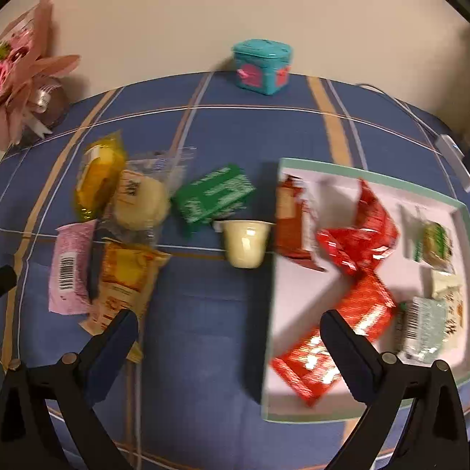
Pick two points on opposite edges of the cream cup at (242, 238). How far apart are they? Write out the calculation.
Actual size ≈ 3.9 cm
Edges: (241, 268), (243, 220)
Size in pixels = sqrt((243 - 241)^2 + (268 - 220)^2) = 48 px
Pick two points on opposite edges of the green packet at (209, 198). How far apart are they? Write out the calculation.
Actual size ≈ 7.2 cm
Edges: (179, 214), (248, 179)
Size in pixels = sqrt((248 - 179)^2 + (214 - 179)^2) = 77 px
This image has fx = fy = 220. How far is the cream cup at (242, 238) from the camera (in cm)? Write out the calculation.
Depth = focal length * actual size / size in pixels = 220 * 3.9 / 48 = 17.9 cm
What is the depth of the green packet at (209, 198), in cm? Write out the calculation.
Depth = focal length * actual size / size in pixels = 220 * 7.2 / 77 = 20.6 cm
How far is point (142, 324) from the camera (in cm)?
18.3
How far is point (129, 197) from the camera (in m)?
0.19
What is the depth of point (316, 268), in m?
0.17
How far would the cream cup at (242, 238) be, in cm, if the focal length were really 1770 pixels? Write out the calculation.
Depth = focal length * actual size / size in pixels = 1770 * 3.9 / 48 = 143.8 cm
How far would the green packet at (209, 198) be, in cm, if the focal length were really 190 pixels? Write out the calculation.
Depth = focal length * actual size / size in pixels = 190 * 7.2 / 77 = 17.8 cm
